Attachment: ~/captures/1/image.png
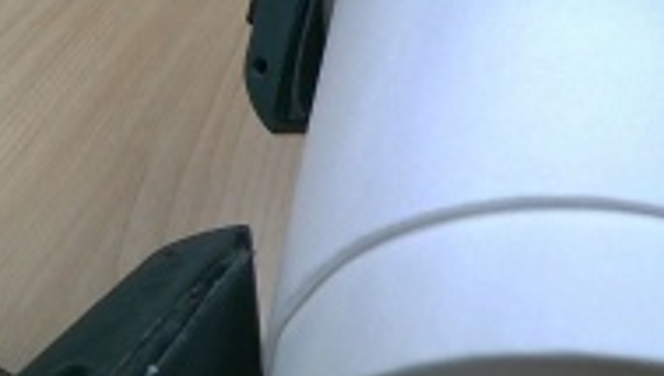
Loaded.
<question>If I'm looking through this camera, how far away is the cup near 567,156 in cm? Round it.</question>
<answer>6 centimeters</answer>
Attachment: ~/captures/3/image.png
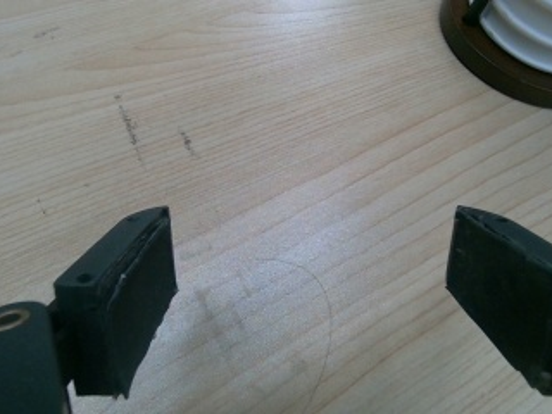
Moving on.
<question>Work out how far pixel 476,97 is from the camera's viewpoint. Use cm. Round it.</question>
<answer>18 centimeters</answer>
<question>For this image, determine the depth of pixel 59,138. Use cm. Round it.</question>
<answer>16 centimeters</answer>
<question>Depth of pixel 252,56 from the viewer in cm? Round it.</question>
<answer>18 centimeters</answer>
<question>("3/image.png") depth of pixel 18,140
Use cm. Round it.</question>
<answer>15 centimeters</answer>
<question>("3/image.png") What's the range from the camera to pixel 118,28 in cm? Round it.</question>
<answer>19 centimeters</answer>
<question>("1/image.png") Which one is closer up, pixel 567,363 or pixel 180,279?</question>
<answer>pixel 567,363</answer>
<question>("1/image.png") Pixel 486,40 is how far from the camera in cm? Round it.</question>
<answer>7 centimeters</answer>
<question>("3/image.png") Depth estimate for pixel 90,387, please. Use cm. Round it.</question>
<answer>7 centimeters</answer>
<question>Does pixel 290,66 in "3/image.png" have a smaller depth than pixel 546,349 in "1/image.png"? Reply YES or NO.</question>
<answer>NO</answer>
